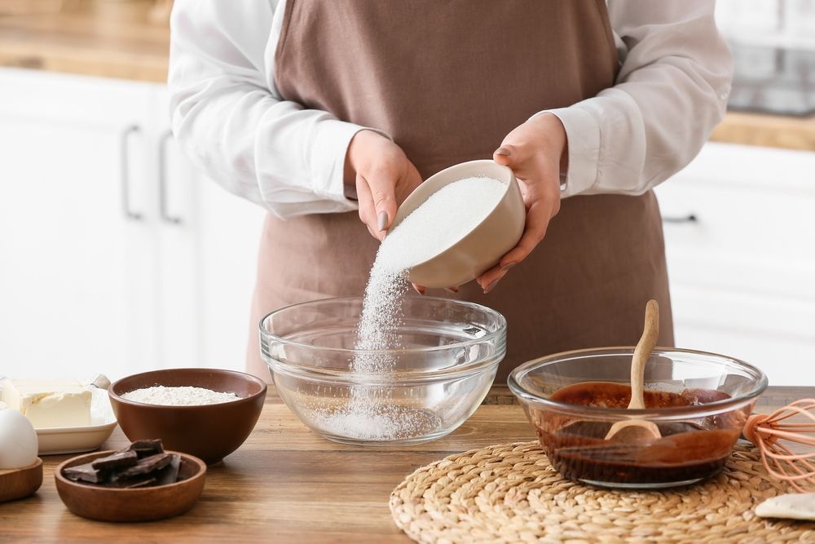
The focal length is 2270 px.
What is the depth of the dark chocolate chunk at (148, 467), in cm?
188.4
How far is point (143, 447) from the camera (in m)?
1.90
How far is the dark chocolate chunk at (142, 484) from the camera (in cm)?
188.1
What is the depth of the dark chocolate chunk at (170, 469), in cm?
189.6
